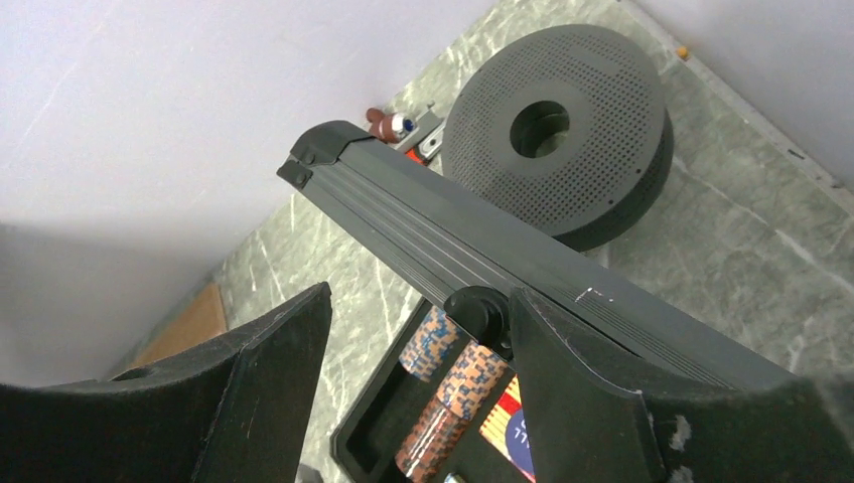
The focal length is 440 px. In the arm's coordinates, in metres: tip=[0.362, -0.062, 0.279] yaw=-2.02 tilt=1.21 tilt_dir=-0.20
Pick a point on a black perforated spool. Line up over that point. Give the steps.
Black perforated spool: at (570, 77)
Where the gripper would land: (459, 302)
Error right in the image ≈ 0.001 m
Error up in the image ≈ 0.212 m
Image right, in the arm's axes = (cos(yaw), sin(yaw)) = (cos(-2.02), sin(-2.02)) = (-0.434, -0.901)
Image up, in the arm's axes = (-sin(yaw), cos(yaw)) = (0.901, -0.434)
Move = error right · image right + error up · image up = 0.001 · (-0.434, -0.901) + 0.212 · (0.901, -0.434) = (0.191, -0.093) m
Goal = tip + move = (0.362, -0.062) + (0.191, -0.093) = (0.553, -0.155) m
Distance to move = √(0.191² + (-0.093)²) = 0.212 m
Lined up before the move (within 0.02 m)? 0.212 ≥ 0.02, so no
